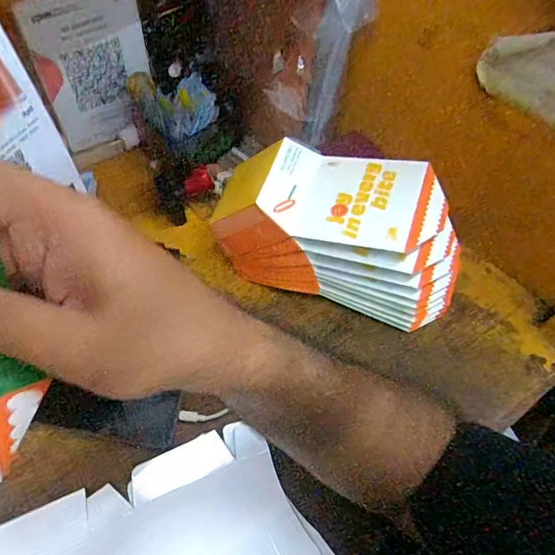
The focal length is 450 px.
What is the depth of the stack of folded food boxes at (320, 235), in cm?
49.4
